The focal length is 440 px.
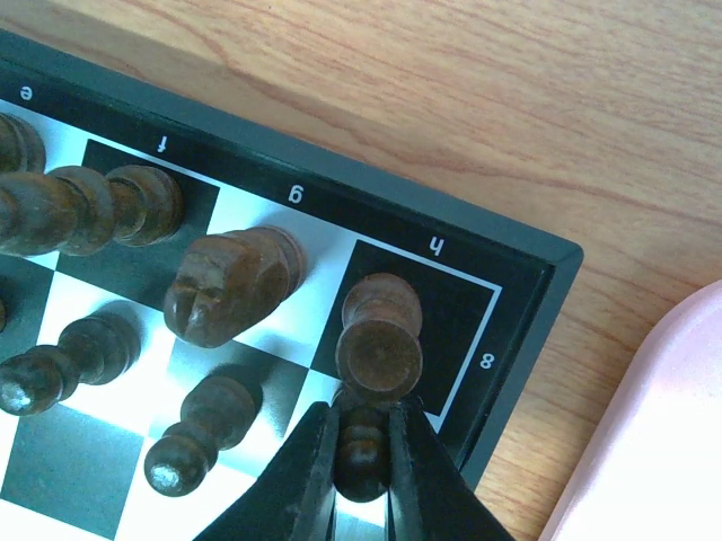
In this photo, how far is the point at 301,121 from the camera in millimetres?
108

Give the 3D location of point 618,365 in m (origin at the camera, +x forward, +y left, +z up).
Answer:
(0.111, -0.065, -0.024)

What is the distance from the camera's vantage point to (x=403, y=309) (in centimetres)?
7.8

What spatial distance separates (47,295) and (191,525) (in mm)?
66

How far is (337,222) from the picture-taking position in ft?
0.310

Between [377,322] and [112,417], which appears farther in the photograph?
[112,417]

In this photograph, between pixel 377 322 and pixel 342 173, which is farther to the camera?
pixel 342 173

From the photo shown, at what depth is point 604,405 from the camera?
4.46 inches

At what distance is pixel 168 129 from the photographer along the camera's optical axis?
0.094m

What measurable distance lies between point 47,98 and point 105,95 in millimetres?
13

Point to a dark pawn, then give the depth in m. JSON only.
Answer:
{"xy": [363, 463], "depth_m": 0.076}

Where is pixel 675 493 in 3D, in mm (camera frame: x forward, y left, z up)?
(113, -81, -58)

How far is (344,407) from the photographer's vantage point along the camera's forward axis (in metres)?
0.087

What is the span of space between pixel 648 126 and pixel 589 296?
42 millimetres

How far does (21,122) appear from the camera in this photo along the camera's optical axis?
0.310 feet

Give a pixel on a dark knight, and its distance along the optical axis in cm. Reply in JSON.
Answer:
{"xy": [226, 287], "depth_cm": 6.2}

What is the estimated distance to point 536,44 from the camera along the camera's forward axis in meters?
0.101

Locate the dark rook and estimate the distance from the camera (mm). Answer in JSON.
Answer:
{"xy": [380, 338], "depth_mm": 67}

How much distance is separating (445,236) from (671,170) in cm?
5.9

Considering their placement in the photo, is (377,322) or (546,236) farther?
(546,236)
